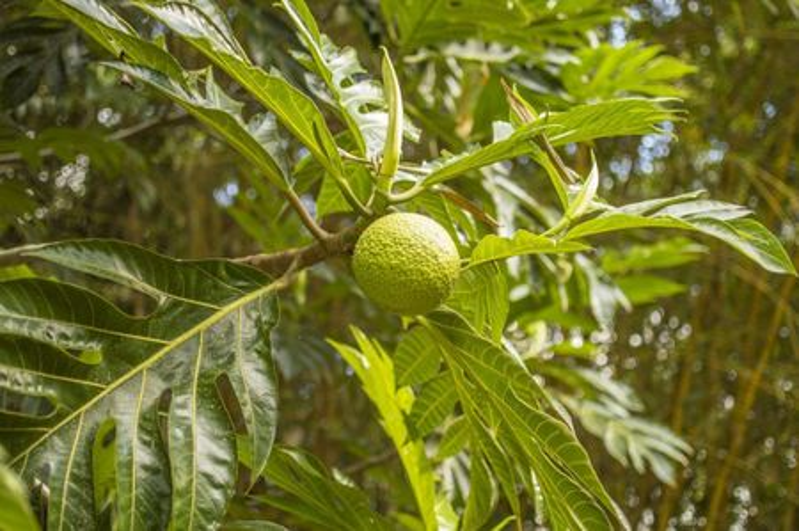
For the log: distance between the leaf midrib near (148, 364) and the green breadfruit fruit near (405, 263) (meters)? About 0.28 m
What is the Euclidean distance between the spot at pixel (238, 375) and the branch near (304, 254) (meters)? About 0.17 m
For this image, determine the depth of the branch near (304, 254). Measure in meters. About 1.70 m
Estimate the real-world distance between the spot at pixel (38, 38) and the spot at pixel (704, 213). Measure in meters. About 1.11 m
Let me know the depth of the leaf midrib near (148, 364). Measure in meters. About 1.58 m
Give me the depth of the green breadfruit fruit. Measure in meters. About 1.55 m
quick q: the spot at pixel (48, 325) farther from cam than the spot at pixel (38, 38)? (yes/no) No
